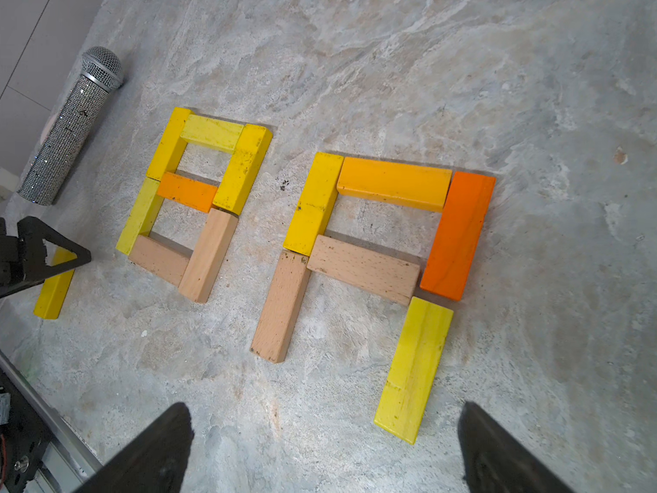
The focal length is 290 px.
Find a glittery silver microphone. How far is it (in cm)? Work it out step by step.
Position in the image: (70, 127)
Edge pixels: (34, 202), (111, 51)
Apparent size = √((111 − 34)² + (202 − 51)²) = 169 px
Physical size ≈ 23.9 cm
Depth = focal length × physical size ÷ apparent size = 290 × 23.9 ÷ 169 = 41.0 cm
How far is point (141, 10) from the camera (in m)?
0.490
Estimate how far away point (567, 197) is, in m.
0.211
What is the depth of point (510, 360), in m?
0.201
